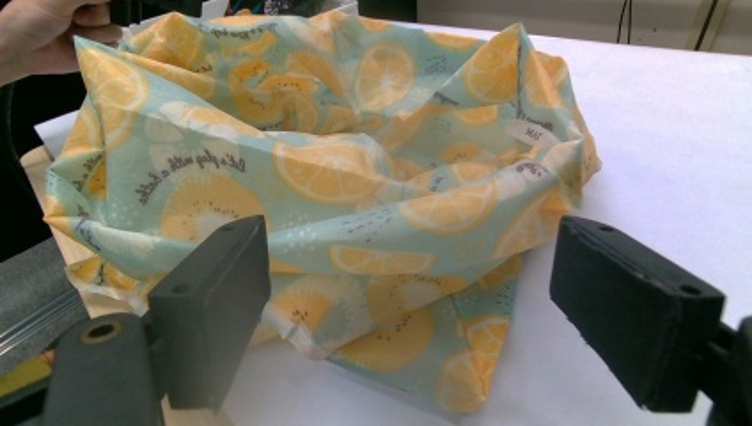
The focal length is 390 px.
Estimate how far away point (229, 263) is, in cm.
7.5
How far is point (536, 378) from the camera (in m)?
0.172
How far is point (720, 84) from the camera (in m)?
0.326
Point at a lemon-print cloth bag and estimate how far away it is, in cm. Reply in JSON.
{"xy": [385, 134], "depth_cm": 28.7}
